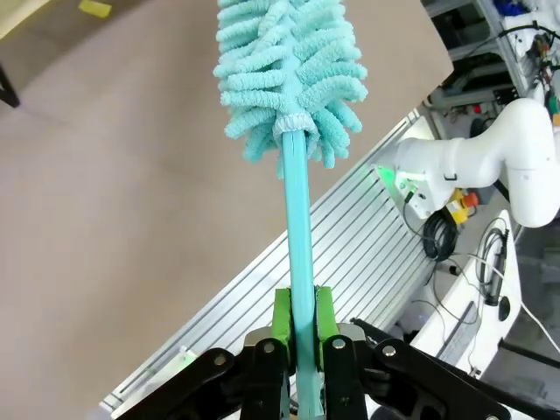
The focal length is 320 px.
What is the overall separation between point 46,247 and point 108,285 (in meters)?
0.103

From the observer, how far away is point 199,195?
1.404 ft

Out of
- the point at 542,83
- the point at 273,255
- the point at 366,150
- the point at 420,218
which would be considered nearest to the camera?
the point at 366,150

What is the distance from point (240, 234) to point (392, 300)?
55.6cm

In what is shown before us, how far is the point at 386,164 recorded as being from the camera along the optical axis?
758mm

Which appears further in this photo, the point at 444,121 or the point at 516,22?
the point at 444,121

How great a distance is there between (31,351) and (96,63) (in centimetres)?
42.2

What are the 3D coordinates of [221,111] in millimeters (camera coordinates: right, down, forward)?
(-88, -146, 428)

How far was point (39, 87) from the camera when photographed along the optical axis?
1.008 ft

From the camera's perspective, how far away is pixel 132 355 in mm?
404

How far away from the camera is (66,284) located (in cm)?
35.4

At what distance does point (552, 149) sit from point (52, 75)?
2.717 feet

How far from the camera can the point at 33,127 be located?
0.312 metres

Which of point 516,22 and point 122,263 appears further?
point 516,22

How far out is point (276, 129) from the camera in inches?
4.93

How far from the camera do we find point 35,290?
0.332 metres

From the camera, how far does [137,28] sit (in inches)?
14.04

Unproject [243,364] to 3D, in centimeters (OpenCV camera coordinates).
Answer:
(-1.4, 5.2, 10.3)

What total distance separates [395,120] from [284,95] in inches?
20.65

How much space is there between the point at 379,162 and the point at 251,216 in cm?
42.3

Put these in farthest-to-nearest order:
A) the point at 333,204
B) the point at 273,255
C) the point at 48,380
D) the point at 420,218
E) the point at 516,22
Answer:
1. the point at 516,22
2. the point at 420,218
3. the point at 333,204
4. the point at 273,255
5. the point at 48,380

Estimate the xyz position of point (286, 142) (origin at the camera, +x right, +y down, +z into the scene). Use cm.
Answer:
(0.1, -2.9, 12.6)

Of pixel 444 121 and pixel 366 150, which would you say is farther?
pixel 444 121
